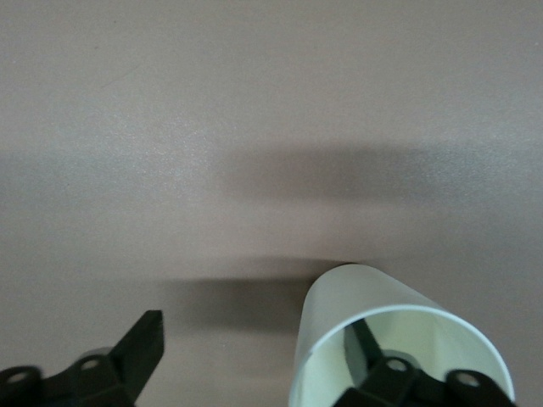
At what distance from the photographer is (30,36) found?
0.588 feet

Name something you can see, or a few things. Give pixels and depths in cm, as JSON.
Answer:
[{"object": "cup", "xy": [339, 305], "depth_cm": 12.5}]

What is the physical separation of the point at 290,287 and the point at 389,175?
8.6cm

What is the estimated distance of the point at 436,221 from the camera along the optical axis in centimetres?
19.0

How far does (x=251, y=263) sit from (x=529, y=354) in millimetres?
178

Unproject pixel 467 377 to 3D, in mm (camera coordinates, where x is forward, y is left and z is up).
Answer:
(99, -59, -52)

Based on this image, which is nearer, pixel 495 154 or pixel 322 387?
pixel 322 387

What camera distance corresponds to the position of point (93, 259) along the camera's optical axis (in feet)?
0.64

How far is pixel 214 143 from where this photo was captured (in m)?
0.18

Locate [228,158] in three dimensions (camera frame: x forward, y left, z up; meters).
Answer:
(0.186, 0.026, 0.027)

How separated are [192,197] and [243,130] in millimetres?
48

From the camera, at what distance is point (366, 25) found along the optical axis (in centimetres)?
17.7

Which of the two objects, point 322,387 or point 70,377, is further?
point 322,387

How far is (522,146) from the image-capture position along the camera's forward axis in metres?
0.18

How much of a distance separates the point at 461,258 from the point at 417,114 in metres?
0.09

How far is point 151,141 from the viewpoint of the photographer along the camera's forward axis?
185 millimetres

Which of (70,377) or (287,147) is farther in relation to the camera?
(287,147)

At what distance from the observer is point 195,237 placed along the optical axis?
192 mm
